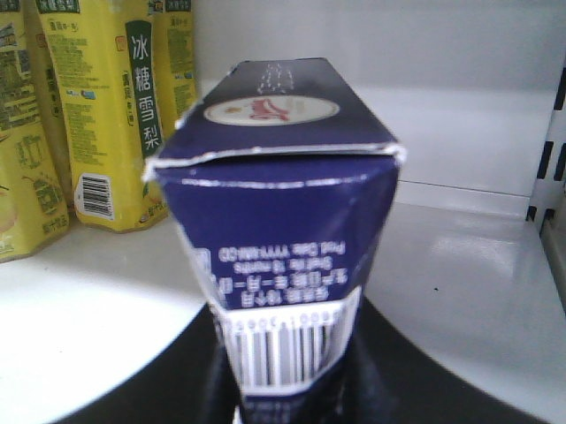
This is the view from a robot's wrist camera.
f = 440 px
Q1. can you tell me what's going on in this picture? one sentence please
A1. a dark blue box with white printing on it is held up close to the camera in front of a white shelf, with some yellow cartons with chinese writing off to the left.

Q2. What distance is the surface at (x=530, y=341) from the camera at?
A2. 20.4 cm

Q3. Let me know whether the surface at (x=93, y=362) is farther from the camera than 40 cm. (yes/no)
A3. No

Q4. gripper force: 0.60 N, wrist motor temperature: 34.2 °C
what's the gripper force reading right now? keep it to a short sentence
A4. the gripper force is 0.60 N.

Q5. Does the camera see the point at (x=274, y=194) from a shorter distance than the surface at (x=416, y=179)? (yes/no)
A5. Yes

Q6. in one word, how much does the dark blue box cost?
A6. unknown

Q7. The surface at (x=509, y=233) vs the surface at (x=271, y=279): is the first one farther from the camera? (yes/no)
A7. Yes

